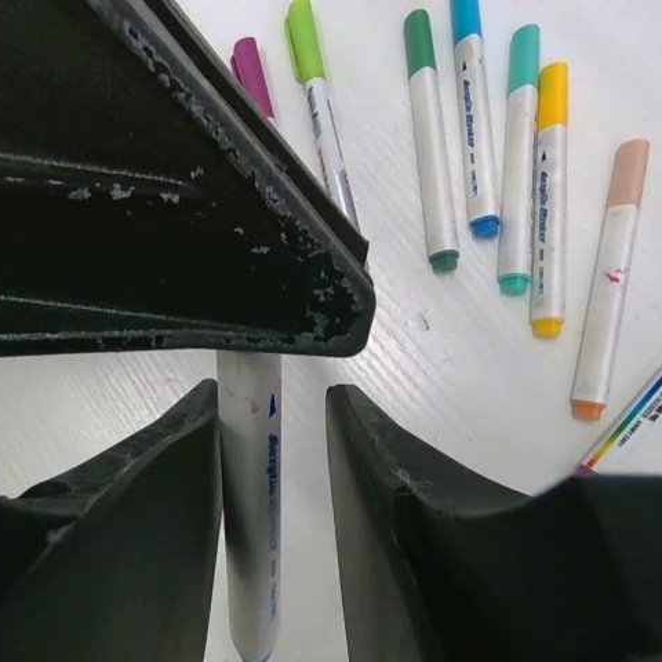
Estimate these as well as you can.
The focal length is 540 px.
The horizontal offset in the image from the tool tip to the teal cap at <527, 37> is 111 mm to the right.
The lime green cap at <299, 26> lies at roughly 252 mm from the camera.
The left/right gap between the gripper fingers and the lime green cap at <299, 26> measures 8 mm to the right.
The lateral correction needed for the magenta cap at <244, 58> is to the left.
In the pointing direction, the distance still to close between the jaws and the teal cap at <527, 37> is 174 mm.
